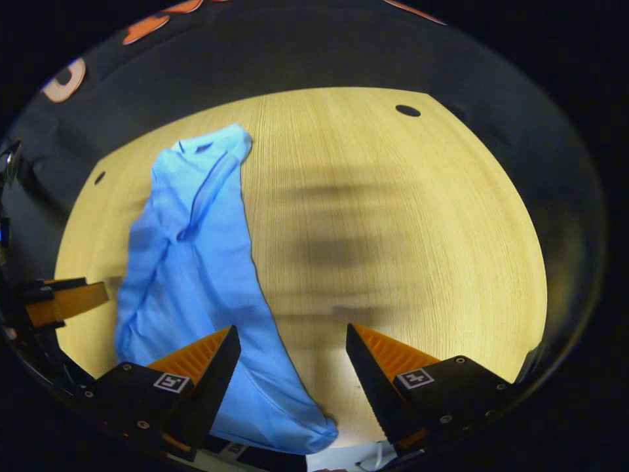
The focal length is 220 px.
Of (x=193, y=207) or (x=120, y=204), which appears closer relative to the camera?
(x=193, y=207)

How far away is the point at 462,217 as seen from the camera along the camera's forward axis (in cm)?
22.8

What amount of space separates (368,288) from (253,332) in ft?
0.422

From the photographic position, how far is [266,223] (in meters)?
0.250

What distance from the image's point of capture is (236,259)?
0.226 meters

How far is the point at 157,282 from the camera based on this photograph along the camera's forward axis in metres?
0.208

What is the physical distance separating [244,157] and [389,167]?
223mm

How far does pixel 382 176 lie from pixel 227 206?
0.216 metres

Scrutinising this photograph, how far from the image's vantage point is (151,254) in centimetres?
21.8

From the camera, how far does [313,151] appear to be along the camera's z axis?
0.301 m

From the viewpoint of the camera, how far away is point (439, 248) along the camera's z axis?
0.703ft

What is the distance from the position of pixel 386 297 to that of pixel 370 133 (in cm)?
29.3

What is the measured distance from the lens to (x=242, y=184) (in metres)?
0.284

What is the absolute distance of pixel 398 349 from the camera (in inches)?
3.98

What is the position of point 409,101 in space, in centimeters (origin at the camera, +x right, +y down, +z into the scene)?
(24.3, -36.1, 36.8)

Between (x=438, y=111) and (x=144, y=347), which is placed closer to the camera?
(x=144, y=347)

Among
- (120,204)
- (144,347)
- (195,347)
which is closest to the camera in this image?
(195,347)

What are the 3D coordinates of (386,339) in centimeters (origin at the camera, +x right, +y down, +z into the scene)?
(4.9, 7.5, 11.6)

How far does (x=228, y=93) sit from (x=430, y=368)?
2.036ft

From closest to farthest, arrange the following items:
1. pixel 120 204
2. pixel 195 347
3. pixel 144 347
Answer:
1. pixel 195 347
2. pixel 144 347
3. pixel 120 204

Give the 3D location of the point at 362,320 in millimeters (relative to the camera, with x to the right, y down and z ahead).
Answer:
(50, 94, 190)

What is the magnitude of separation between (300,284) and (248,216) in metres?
0.119
